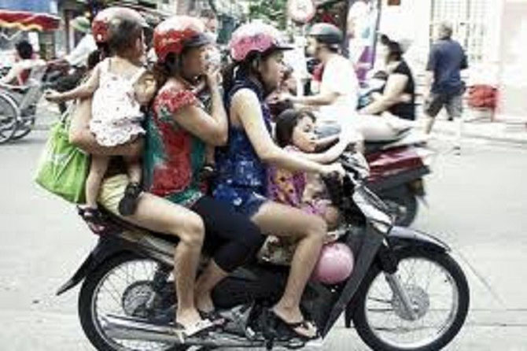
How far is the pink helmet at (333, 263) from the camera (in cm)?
448.4
